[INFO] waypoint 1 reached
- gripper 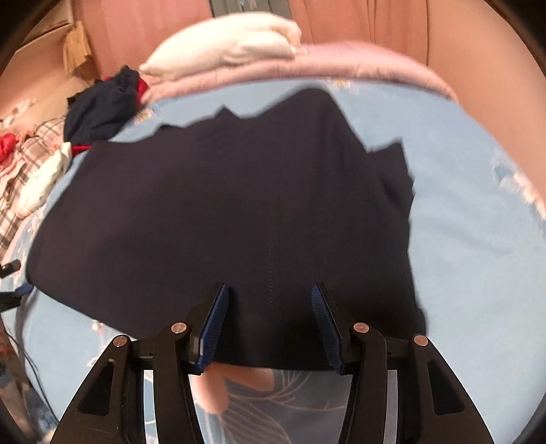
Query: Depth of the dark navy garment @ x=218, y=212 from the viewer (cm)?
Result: 18.4
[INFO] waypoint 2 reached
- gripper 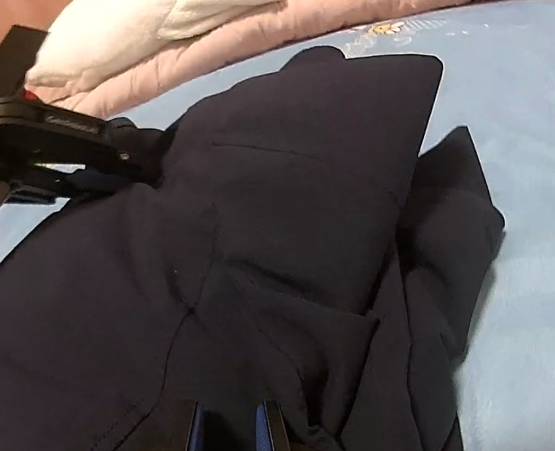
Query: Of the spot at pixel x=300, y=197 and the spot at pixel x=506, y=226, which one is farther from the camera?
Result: spot at pixel x=506, y=226
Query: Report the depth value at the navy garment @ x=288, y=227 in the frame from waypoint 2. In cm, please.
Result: 13.4
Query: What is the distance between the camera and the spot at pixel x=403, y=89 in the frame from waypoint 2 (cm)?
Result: 14.2
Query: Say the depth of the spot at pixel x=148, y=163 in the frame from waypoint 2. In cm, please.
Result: 19.4
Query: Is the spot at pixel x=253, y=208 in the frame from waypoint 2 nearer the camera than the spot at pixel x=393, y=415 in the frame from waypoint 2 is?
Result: no
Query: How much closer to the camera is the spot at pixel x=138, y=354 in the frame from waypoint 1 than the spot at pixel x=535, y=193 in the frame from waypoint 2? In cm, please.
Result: 11.0
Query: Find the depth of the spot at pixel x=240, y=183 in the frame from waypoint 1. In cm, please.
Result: 19.9
